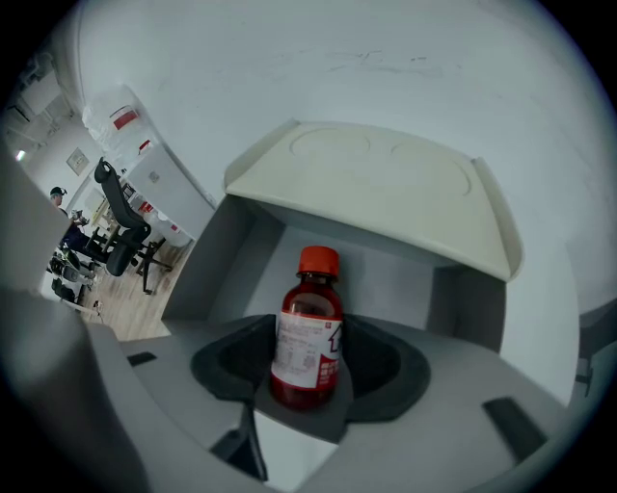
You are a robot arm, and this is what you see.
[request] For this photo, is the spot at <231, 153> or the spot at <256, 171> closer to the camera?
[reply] spot at <256, 171>
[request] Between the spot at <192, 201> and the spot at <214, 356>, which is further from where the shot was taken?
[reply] spot at <192, 201>
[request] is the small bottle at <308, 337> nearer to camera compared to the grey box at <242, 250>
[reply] Yes
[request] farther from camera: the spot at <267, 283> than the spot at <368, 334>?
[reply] Yes
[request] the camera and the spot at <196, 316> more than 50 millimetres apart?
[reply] Yes
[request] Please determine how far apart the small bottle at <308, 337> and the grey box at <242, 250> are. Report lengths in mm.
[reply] 115
